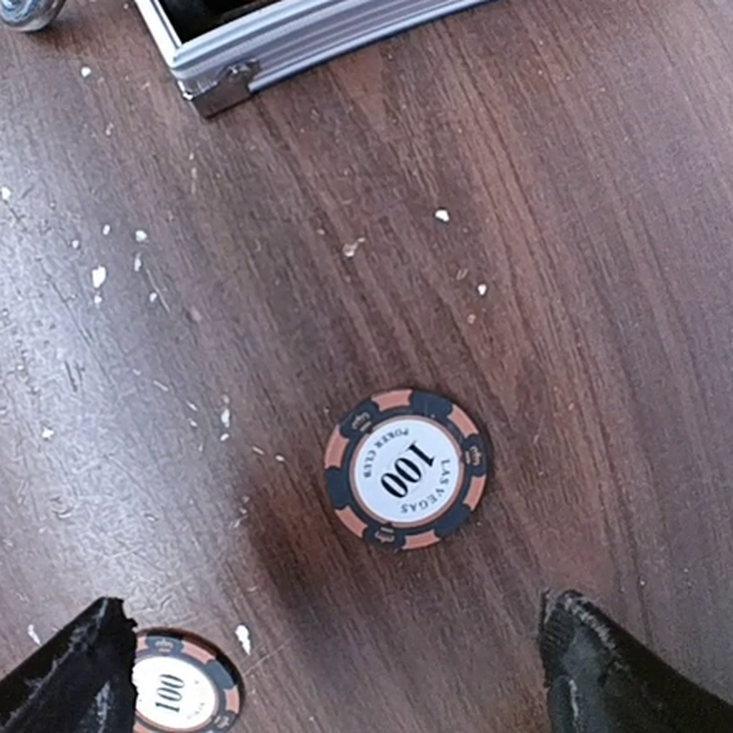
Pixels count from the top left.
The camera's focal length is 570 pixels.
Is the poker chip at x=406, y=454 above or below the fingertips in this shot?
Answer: Above
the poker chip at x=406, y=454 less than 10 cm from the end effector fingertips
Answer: Yes
